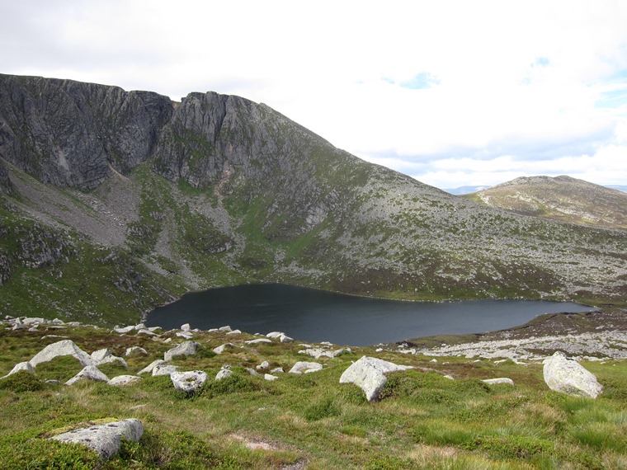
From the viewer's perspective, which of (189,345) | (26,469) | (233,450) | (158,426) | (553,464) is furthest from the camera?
(189,345)

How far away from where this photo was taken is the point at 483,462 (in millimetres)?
9219

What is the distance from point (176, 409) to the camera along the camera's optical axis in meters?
20.1

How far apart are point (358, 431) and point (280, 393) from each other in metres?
9.23

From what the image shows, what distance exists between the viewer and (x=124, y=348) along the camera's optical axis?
161ft

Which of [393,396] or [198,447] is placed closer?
[198,447]

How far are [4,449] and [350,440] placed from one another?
35.9 ft

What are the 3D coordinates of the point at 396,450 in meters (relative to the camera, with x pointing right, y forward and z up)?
(3.03, 13.00, -7.89)

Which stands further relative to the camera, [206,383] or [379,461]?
[206,383]

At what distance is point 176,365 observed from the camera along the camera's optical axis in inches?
1403

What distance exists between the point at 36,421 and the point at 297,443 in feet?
38.4

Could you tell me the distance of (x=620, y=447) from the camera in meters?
10.9

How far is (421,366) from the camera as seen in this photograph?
1578 inches

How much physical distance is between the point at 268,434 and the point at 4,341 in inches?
2175

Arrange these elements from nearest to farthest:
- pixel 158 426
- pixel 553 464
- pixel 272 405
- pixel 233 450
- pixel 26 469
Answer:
pixel 26 469 < pixel 553 464 < pixel 233 450 < pixel 158 426 < pixel 272 405

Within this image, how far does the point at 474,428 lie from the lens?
534 inches

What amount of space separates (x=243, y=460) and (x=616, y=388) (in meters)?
22.4

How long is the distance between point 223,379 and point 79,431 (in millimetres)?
15445

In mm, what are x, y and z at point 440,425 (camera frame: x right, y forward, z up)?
(5099, 14211, -7640)

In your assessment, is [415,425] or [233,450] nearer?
[233,450]

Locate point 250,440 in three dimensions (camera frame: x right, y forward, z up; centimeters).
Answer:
(-251, 1413, -819)

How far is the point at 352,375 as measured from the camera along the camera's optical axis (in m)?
23.6

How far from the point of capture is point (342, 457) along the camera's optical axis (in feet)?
40.9
